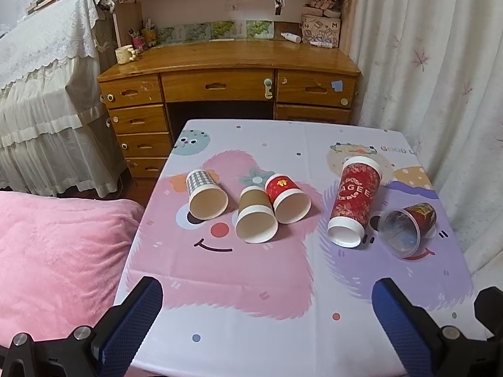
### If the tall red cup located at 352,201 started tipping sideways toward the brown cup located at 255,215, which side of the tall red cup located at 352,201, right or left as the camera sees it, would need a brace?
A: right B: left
B

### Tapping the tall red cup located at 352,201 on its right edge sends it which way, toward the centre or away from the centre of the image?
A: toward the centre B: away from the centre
A

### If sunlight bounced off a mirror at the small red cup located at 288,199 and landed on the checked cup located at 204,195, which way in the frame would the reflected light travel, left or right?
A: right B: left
B

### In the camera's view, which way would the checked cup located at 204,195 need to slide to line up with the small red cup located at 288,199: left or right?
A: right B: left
A

